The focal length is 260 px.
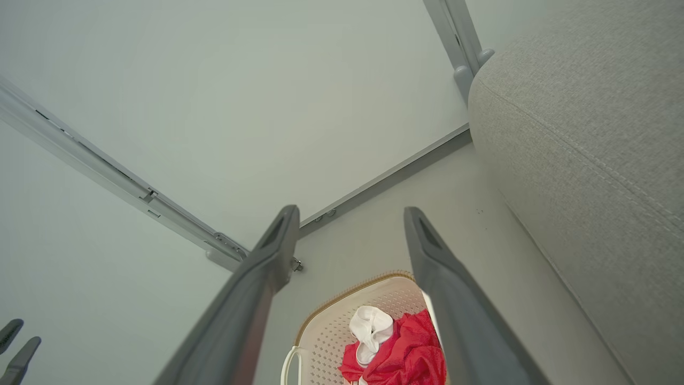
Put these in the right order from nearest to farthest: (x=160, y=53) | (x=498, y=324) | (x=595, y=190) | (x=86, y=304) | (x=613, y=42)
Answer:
(x=498, y=324) < (x=595, y=190) < (x=613, y=42) < (x=86, y=304) < (x=160, y=53)

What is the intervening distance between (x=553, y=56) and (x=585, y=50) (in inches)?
1.32

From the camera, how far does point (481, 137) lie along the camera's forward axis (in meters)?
0.413

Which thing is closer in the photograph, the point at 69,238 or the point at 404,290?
the point at 404,290

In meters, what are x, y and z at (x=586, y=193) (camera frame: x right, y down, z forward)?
(0.209, 0.001, 0.216)

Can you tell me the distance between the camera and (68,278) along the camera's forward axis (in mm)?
548

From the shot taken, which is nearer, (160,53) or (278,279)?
(278,279)

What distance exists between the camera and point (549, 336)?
39.5 centimetres

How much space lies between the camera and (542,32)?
1.084 feet

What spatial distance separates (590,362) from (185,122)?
984 millimetres

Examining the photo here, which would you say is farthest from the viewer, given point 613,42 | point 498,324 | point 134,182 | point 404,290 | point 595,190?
point 134,182

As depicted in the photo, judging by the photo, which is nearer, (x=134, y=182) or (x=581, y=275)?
(x=581, y=275)

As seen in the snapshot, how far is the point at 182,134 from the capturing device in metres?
0.754

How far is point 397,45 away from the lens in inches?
24.78

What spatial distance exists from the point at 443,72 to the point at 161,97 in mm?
747

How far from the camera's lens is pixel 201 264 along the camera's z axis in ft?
2.736

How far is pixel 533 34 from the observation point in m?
0.344

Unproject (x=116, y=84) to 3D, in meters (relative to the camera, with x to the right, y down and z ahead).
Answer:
(-0.592, -0.283, 0.662)

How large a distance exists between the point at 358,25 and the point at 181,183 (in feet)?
2.353

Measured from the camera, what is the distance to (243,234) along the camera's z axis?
3.272 feet

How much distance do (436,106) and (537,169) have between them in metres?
0.496

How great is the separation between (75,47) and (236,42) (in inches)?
15.85

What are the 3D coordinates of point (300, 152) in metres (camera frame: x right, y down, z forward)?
(-0.126, -0.122, 0.795)
